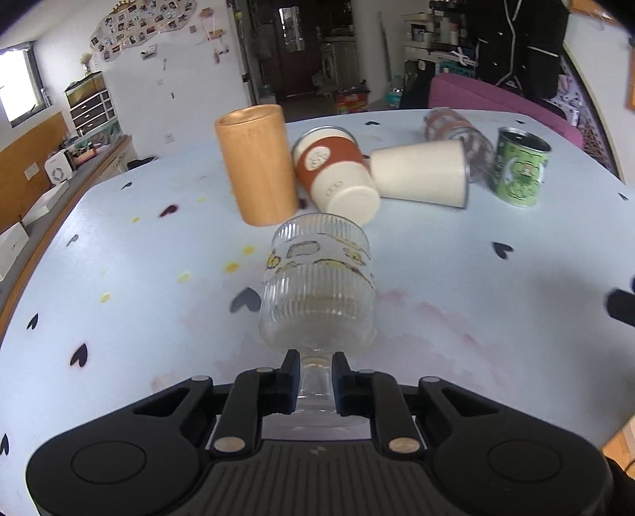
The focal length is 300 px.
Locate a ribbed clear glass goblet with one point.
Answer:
(317, 286)

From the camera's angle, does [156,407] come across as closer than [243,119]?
Yes

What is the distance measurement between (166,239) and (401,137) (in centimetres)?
41.7

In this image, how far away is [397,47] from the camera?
164.2 cm

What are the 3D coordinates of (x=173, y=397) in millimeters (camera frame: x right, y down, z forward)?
(-46, 35, 82)

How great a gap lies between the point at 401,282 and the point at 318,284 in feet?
0.43

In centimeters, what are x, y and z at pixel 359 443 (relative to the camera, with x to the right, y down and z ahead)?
(1.0, 3.6, 6.2)

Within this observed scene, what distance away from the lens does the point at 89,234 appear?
38.8cm

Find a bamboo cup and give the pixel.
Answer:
(257, 164)

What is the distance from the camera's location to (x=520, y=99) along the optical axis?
64.3 centimetres

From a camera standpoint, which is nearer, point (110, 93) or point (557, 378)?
point (557, 378)

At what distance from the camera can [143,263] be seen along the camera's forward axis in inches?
12.22

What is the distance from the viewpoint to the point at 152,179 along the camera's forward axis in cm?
47.8

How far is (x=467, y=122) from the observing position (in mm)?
317

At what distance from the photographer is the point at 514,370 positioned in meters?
0.18

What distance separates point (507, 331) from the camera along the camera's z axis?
20.4cm

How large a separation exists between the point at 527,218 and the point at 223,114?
2.40 meters

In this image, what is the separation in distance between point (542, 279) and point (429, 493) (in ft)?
0.91

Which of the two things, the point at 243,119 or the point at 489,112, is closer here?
the point at 243,119

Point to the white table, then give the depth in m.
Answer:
(495, 317), 0.214 m

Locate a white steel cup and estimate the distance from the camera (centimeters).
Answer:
(420,174), 28.0 centimeters

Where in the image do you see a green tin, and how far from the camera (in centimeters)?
(520, 167), 27.2 centimeters

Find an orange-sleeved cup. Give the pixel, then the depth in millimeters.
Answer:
[337, 174], 267 millimeters
